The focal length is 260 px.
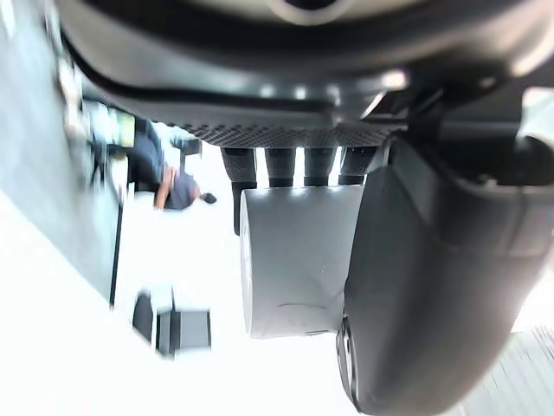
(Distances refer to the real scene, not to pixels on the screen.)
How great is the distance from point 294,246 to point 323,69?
6.1 centimetres

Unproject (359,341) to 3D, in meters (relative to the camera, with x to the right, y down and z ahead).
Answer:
(0.019, 0.033, 0.070)

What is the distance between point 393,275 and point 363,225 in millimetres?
14

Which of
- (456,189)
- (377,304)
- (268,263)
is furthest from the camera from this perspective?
(268,263)

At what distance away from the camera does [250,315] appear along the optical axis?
98 mm

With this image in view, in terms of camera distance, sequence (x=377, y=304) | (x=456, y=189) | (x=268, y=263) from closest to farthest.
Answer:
(x=456, y=189) → (x=377, y=304) → (x=268, y=263)

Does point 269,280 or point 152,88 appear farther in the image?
point 269,280

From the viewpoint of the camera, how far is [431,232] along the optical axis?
0.046 meters

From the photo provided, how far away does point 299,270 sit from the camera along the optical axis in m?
0.094

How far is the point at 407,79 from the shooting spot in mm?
44

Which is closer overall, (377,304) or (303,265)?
(377,304)

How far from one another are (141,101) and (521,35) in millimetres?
64

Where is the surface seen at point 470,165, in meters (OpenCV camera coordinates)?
(0.030, -0.009, 0.043)

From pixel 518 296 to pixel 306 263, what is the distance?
0.193 feet

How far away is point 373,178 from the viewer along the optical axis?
0.197ft

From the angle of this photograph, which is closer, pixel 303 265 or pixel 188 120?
pixel 188 120

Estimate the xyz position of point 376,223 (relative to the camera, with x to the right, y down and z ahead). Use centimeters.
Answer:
(1.9, 0.1, 5.9)

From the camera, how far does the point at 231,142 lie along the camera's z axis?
0.078 m

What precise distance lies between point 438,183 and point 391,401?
59mm

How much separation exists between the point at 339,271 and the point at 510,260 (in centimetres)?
5.4

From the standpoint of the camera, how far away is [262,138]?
0.230 ft

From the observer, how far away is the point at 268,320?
96mm

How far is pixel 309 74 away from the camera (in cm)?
4.5
